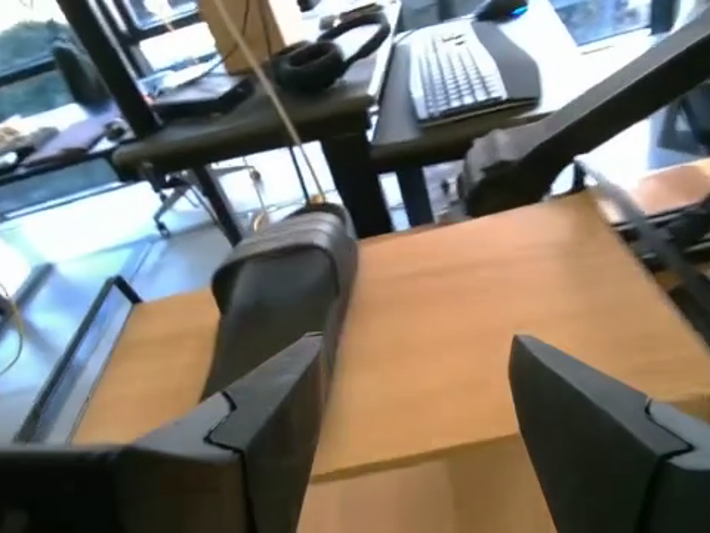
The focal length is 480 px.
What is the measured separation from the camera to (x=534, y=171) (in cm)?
42.2

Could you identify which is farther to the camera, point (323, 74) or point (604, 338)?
point (323, 74)

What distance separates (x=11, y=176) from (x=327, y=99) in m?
1.416

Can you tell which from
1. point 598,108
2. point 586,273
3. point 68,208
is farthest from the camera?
point 68,208

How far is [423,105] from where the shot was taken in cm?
75.3

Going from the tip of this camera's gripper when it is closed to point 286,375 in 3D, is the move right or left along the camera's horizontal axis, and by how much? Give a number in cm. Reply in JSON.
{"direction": "left", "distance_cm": 2.7}

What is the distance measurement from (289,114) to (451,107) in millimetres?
244

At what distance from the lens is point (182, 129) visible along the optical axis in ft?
2.643

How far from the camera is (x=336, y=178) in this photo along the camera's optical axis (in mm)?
793

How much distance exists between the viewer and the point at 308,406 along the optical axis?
8.6cm

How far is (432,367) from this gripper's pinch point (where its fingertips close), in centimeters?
19.6

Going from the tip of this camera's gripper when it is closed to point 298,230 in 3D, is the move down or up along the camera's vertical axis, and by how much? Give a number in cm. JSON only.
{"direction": "up", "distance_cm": 4.7}

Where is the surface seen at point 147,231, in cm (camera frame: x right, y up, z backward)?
(-120.7, 20.1, -283.9)

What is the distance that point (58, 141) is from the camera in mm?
1714

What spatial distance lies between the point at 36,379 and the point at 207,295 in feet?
6.868

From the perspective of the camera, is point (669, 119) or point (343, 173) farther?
point (669, 119)

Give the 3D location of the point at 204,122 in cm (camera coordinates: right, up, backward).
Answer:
(-24.8, 23.9, -80.6)

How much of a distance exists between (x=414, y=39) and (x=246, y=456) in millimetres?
1101

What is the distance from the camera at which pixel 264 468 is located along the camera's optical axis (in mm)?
65

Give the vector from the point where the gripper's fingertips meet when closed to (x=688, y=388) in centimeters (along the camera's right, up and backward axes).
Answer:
(15.4, -4.2, -12.4)

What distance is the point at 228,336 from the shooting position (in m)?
0.313

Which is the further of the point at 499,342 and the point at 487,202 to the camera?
the point at 487,202

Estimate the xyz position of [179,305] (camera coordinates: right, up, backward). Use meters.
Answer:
(-0.155, -0.035, -0.430)

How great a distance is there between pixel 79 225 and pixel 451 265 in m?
3.348

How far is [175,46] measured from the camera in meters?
2.982

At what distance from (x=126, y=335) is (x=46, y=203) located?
3557 mm

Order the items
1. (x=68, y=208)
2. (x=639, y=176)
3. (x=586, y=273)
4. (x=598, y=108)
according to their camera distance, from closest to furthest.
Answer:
(x=586, y=273) → (x=598, y=108) → (x=639, y=176) → (x=68, y=208)
